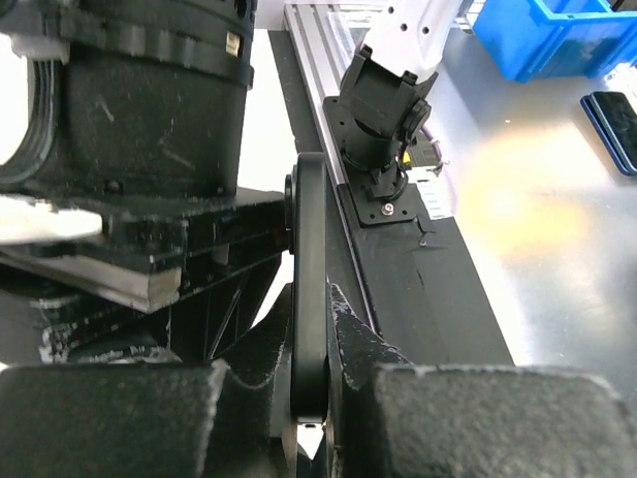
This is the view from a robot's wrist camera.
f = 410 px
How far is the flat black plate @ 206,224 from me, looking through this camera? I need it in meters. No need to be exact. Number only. 0.09
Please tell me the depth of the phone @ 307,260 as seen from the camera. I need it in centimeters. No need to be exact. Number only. 10
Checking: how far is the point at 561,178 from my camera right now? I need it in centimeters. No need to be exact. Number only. 55
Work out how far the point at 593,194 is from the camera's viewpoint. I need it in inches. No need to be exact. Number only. 21
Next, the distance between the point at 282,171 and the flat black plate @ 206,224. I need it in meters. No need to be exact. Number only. 0.39
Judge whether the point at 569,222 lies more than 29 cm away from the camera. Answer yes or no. Yes
